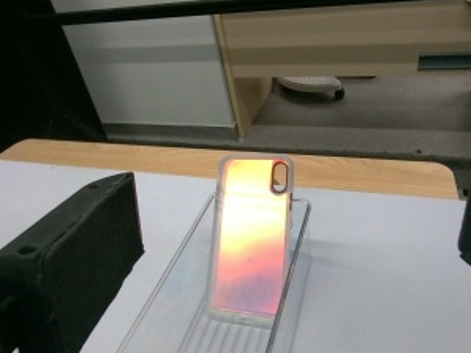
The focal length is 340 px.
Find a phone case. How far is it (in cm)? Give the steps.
Location: (253, 200)
Edges: (244, 324), (258, 155)
Size in pixels = sqrt((258 - 244)^2 + (324 - 155)^2) = 170 px
True size: about 15.2 cm
Depth = focal length * true size / size in pixels = 340 * 15.2 / 170 = 30.4 cm
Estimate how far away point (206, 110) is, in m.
1.685
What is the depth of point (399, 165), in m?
0.480
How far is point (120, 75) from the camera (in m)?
1.680
